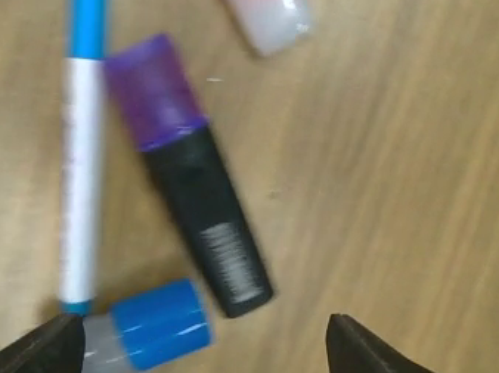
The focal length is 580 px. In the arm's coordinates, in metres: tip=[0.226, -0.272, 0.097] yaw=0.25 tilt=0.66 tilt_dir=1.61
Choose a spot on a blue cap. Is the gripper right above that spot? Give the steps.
Blue cap: at (160, 323)
Spot straight below the gripper: (179, 255)
Offset right in the picture: about -0.010 m
Offset up in the picture: about -0.019 m
Picture right, in the arm's axes = (cos(yaw), sin(yaw)) = (cos(0.25), sin(0.25)) = (0.969, 0.247)
Picture up, in the arm's axes = (-sin(yaw), cos(yaw)) = (-0.247, 0.969)
Move = offset right * picture right + offset up * picture up = -0.010 * (0.969, 0.247) + (-0.019) * (-0.247, 0.969) = (-0.005, -0.021) m
New position = tip + move = (0.226, -0.272) + (-0.005, -0.021) = (0.221, -0.293) m
Length of the move = sqrt((-0.005)^2 + (-0.021)^2) = 0.022 m
Lined up (within 0.02 m)? 0.022 >= 0.02, so no
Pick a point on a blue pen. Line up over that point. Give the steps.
Blue pen: at (84, 90)
Spot straight below the gripper: (179, 255)
Offset right in the picture: about -0.033 m
Offset up in the picture: about 0.062 m
Picture right, in the arm's axes = (cos(yaw), sin(yaw)) = (cos(0.25), sin(0.25)) = (0.969, 0.247)
Picture up, in the arm's axes = (-sin(yaw), cos(yaw)) = (-0.247, 0.969)
Move = offset right * picture right + offset up * picture up = -0.033 * (0.969, 0.247) + 0.062 * (-0.247, 0.969) = (-0.047, 0.052) m
New position = tip + move = (0.226, -0.272) + (-0.047, 0.052) = (0.179, -0.220) m
Length of the move = sqrt((-0.047)^2 + 0.052^2) = 0.070 m
Lined up before moving (within 0.02 m)? 0.070 >= 0.02, so no
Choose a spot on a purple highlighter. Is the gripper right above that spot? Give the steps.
Purple highlighter: at (170, 129)
Spot straight below the gripper: (179, 255)
Offset right in the picture: about -0.004 m
Offset up in the picture: about 0.049 m
Picture right, in the arm's axes = (cos(yaw), sin(yaw)) = (cos(0.25), sin(0.25)) = (0.969, 0.247)
Picture up, in the arm's axes = (-sin(yaw), cos(yaw)) = (-0.247, 0.969)
Move = offset right * picture right + offset up * picture up = -0.004 * (0.969, 0.247) + 0.049 * (-0.247, 0.969) = (-0.016, 0.046) m
New position = tip + move = (0.226, -0.272) + (-0.016, 0.046) = (0.210, -0.226) m
Length of the move = sqrt((-0.016)^2 + 0.046^2) = 0.049 m
Lined up (within 0.02 m)? 0.049 >= 0.02, so no
